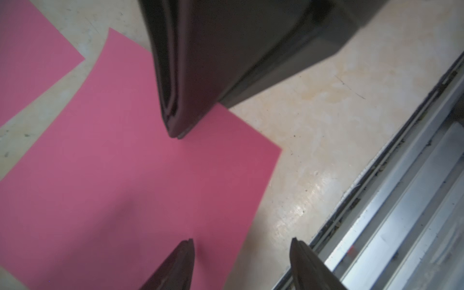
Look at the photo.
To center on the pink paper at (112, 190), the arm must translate left.
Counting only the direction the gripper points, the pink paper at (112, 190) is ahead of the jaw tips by four centimetres.
